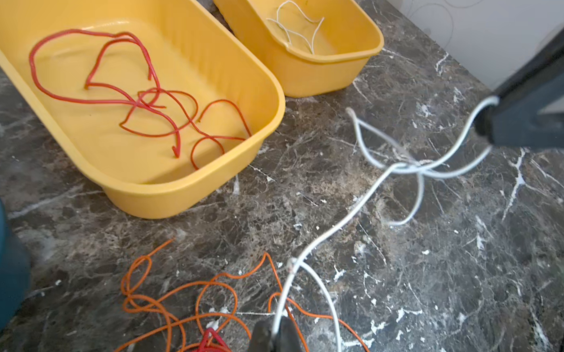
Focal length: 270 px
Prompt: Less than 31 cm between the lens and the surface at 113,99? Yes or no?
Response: Yes.

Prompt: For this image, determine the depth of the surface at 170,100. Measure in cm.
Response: 27 cm.

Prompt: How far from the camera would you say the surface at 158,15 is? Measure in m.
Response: 0.30 m.

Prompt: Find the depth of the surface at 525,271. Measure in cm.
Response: 31 cm.

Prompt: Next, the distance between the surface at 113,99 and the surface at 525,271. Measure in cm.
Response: 46 cm.

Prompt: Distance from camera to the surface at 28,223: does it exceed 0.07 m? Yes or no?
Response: Yes.

